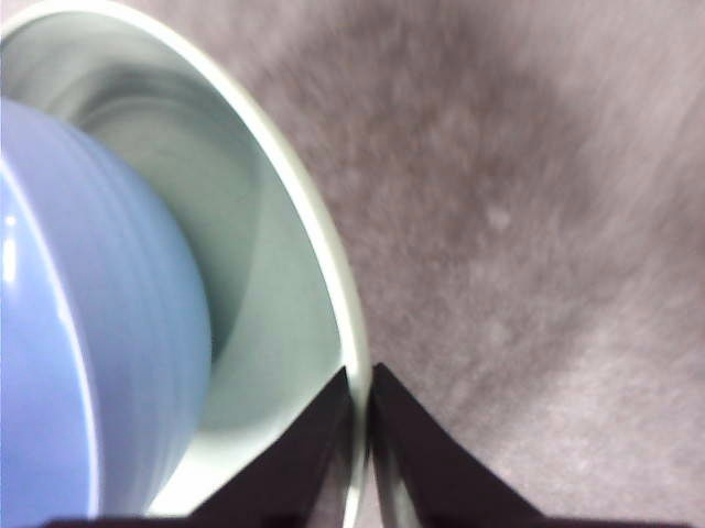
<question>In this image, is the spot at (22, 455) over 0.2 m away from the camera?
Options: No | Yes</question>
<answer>No</answer>
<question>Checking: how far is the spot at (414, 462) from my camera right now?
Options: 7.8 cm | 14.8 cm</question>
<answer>7.8 cm</answer>
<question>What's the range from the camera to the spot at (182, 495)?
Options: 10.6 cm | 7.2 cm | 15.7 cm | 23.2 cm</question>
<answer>15.7 cm</answer>
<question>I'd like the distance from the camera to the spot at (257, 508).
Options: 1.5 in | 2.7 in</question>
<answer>2.7 in</answer>
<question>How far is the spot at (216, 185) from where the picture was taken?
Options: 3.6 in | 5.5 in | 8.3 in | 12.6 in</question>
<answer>5.5 in</answer>
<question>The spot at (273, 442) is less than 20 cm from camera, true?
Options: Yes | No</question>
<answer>Yes</answer>
